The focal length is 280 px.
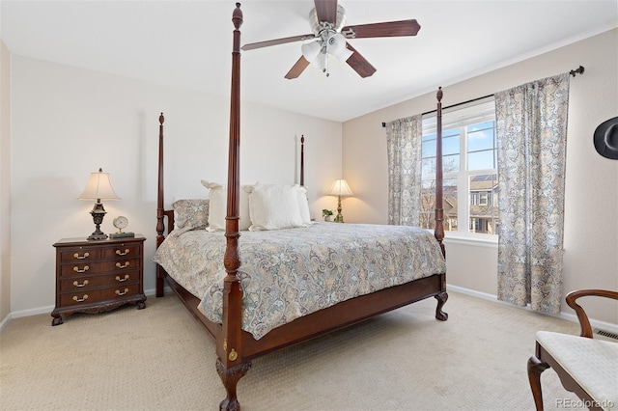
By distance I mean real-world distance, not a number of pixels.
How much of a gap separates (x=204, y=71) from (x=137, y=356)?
2779mm

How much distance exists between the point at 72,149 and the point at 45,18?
1.21 meters

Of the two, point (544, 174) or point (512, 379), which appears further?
point (544, 174)

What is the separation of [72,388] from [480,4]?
12.1 feet

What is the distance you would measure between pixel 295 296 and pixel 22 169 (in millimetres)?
3031

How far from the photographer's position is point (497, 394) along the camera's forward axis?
5.34 ft

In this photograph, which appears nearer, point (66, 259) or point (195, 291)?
point (195, 291)

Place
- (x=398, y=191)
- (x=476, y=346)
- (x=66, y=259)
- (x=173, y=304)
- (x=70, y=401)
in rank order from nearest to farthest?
1. (x=70, y=401)
2. (x=476, y=346)
3. (x=66, y=259)
4. (x=173, y=304)
5. (x=398, y=191)

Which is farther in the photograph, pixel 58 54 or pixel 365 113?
pixel 365 113

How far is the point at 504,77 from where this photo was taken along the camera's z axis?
306 cm

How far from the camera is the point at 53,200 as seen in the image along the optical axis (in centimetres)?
286

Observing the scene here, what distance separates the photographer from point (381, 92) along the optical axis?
12.4ft

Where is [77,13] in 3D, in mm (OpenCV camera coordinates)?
(-1756, -1463, 2152)

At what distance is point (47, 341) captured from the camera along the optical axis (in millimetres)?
2221

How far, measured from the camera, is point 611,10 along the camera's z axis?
2182mm

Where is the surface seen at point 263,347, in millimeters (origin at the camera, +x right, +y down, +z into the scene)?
(-256, 795, 1582)

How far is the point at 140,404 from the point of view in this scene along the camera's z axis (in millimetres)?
1523

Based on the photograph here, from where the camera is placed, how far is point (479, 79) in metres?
3.27

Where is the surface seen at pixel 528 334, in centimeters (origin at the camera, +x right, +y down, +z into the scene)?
(183, 108, 237)

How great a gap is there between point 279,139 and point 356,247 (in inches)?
108

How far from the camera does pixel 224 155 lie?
12.6 ft

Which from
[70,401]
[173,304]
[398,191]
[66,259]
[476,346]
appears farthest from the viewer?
[398,191]

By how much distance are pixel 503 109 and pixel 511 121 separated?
0.17m
